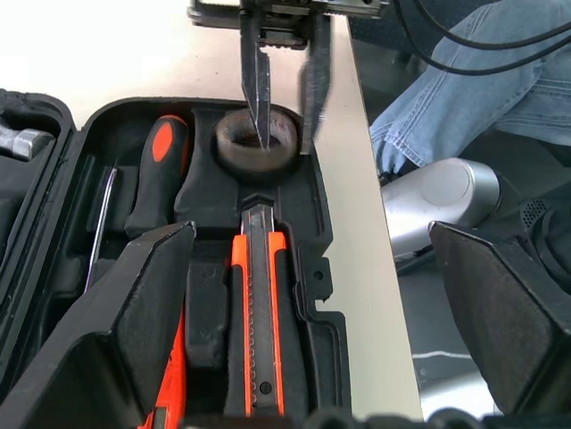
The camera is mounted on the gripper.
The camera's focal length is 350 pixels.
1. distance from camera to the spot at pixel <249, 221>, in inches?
7.8
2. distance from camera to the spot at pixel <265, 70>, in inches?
7.8
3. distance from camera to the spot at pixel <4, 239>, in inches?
6.7
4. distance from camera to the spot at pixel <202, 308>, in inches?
6.5
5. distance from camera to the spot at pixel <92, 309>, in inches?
2.4
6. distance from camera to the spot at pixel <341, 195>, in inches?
9.2
